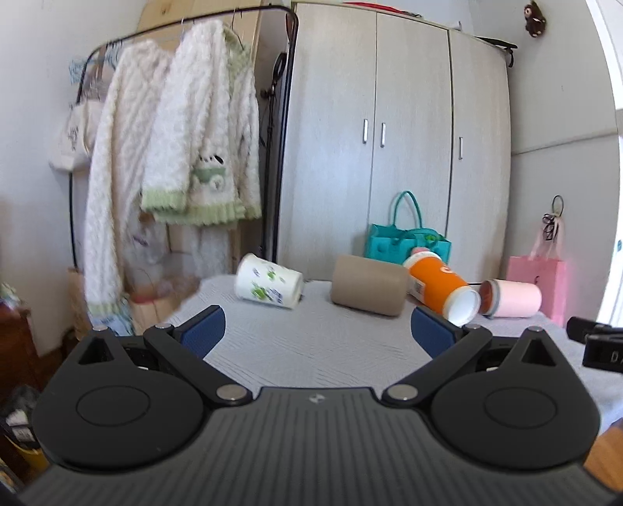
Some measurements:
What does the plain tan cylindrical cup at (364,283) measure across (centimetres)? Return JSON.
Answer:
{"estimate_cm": 7.2}
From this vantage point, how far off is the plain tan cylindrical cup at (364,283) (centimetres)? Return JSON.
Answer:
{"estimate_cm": 38.8}
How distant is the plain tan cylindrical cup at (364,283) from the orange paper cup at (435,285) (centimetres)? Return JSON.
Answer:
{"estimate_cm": 11.2}
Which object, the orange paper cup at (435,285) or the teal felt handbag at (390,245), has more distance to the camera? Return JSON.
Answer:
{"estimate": "teal felt handbag"}
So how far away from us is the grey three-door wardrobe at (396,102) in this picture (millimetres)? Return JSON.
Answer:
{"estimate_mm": 1041}
